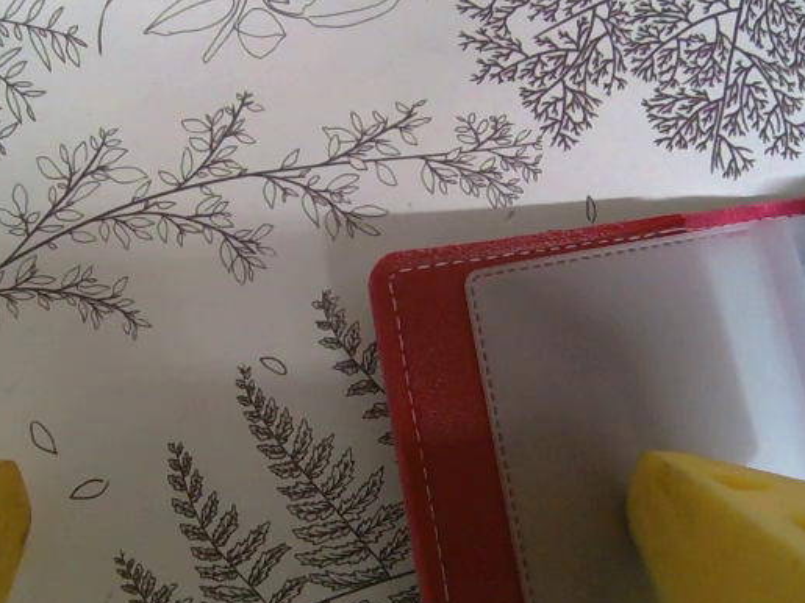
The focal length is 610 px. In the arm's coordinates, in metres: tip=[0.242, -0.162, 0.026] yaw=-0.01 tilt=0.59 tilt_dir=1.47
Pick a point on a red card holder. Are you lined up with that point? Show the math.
Red card holder: at (444, 433)
Spot straight below the gripper: (323, 465)
Error right in the image ≈ 0.019 m
Error up in the image ≈ 0.007 m
Image right, in the arm's axes = (cos(yaw), sin(yaw)) = (cos(-0.01), sin(-0.01)) = (1.000, -0.010)
Image up, in the arm's axes = (-sin(yaw), cos(yaw)) = (0.010, 1.000)
Move = error right × image right + error up × image up = 0.019 × (1.000, -0.010) + 0.007 × (0.010, 1.000) = (0.019, 0.007) m
Goal = tip + move = (0.242, -0.162) + (0.019, 0.007) = (0.261, -0.155) m
Distance to move = √(0.019² + 0.007²) = 0.02025 m
Lined up (within 0.02 m)? 0.02025 ≥ 0.02, so no
